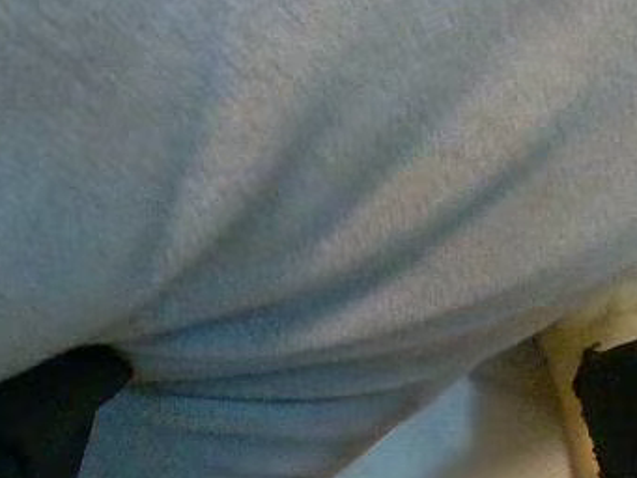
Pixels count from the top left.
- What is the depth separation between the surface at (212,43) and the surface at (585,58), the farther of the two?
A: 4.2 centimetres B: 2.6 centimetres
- B
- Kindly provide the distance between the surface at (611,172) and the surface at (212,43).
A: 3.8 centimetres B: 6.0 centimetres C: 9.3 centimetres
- B
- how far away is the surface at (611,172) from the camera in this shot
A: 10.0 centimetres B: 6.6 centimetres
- A
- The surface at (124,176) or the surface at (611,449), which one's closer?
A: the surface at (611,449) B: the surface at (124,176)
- B
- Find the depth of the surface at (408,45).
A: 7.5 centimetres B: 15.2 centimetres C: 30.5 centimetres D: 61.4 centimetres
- A
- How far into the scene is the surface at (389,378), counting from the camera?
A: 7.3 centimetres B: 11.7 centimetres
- B
